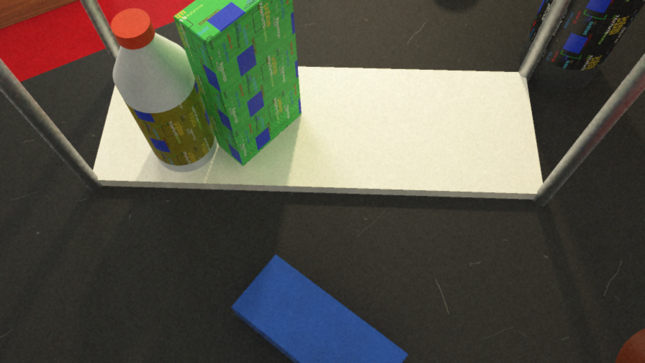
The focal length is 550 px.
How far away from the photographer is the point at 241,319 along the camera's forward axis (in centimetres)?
51.2

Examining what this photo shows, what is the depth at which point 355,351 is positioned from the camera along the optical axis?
46.7 centimetres

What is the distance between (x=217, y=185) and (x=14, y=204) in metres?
0.21

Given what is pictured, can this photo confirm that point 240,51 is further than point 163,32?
No

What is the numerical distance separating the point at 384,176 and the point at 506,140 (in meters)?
0.14

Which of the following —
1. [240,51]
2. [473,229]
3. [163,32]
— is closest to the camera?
[240,51]

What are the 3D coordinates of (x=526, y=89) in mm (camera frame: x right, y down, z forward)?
(228, -103, 612)

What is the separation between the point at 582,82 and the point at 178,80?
17.39 inches

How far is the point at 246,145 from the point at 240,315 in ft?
0.55

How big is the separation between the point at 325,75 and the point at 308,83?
0.02 m

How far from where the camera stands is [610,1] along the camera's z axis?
0.50 metres

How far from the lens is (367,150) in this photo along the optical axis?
0.58 meters

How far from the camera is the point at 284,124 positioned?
23.01 inches

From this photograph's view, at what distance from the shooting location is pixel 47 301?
52.3 cm

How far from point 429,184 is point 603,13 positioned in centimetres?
22.8

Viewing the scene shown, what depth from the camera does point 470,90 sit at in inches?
24.10

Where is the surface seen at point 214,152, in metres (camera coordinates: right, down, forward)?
(-0.114, -0.031, 0.577)

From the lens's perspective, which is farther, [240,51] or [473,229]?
[473,229]

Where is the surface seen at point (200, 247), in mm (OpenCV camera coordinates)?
(-122, 66, 546)

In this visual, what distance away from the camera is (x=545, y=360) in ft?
1.62

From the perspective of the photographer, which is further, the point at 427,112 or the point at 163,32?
the point at 163,32

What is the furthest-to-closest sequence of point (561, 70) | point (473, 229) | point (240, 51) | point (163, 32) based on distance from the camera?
point (163, 32) → point (561, 70) → point (473, 229) → point (240, 51)

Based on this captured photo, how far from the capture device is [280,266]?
0.50 metres
